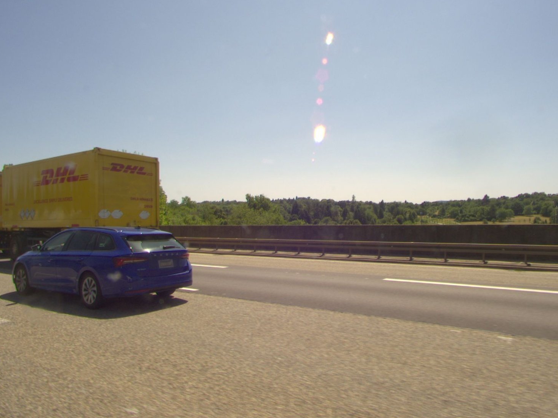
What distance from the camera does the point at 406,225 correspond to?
15762mm

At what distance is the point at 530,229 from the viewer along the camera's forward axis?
513 inches

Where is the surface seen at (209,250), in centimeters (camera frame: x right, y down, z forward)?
(-372, 219, 2040)

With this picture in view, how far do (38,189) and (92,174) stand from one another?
12.9ft

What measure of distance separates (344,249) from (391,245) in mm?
2904

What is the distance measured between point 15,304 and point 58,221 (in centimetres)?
790

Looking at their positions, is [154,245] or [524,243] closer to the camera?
[154,245]

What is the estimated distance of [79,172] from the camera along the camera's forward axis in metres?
13.7

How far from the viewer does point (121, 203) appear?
13710 millimetres

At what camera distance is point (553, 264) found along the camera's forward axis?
12184 mm

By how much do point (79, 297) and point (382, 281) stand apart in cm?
714

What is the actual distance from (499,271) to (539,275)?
116 cm

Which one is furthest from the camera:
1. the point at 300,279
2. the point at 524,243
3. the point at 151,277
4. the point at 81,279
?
the point at 524,243

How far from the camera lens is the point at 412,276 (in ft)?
35.8

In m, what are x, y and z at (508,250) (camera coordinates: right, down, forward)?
(7.96, 1.39, 12.46)

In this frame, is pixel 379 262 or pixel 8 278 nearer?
pixel 8 278

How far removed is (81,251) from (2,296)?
2604 mm

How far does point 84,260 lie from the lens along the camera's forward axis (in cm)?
709

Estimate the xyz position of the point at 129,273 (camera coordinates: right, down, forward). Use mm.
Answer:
(-2487, 1050, 6415)

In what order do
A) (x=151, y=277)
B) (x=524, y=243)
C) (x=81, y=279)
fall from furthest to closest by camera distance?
(x=524, y=243) → (x=81, y=279) → (x=151, y=277)

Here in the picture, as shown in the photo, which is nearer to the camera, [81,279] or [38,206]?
[81,279]

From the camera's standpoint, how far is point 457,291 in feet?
27.3

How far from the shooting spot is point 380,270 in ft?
40.9
